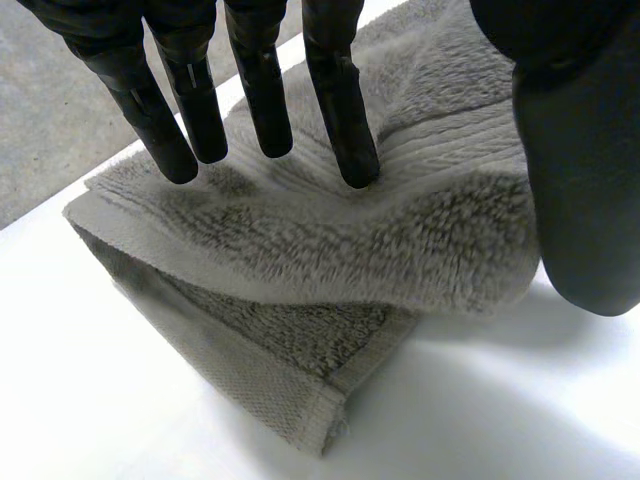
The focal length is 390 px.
Depth of the point at (90, 162) minus depth of the point at (563, 398)? Use a full sentence.
Answer: Along the optical axis, the point at (90, 162) lies beyond the point at (563, 398) by 40.0 cm.
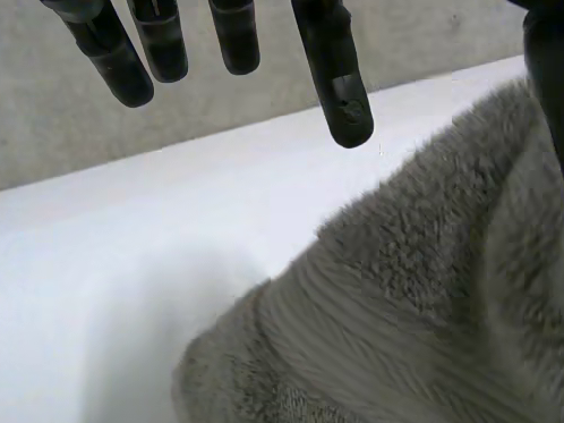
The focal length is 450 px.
Depth of the point at (60, 108) minus depth of the point at (104, 286)? Use a full sentence.
Answer: Along the optical axis, the point at (60, 108) lies beyond the point at (104, 286) by 22.5 cm.
